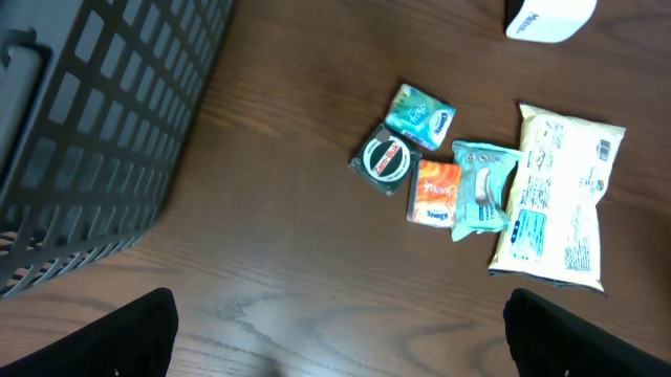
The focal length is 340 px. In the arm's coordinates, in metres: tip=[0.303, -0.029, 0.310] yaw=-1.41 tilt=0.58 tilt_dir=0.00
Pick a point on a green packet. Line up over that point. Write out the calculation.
Green packet: at (385, 161)
Going straight down, the gripper lands at: (309, 245)
Gap right in the picture ~ 0.087 m
Gap up in the picture ~ 0.100 m
Picture right, in the arm's axes = (cos(yaw), sin(yaw)) = (cos(-1.41), sin(-1.41)) = (0.160, -0.987)
Picture up, in the arm's axes = (-sin(yaw), cos(yaw)) = (0.987, 0.160)
Move = gap right * picture right + gap up * picture up = 0.087 * (0.160, -0.987) + 0.100 * (0.987, 0.160) = (0.113, -0.070) m
Target = tip + move = (0.303, -0.029) + (0.113, -0.070) = (0.416, -0.099) m
Distance to move = sqrt(0.113**2 + (-0.070)**2) = 0.133 m
Lined up to begin with (within 0.02 m)? 0.133 >= 0.02, so no
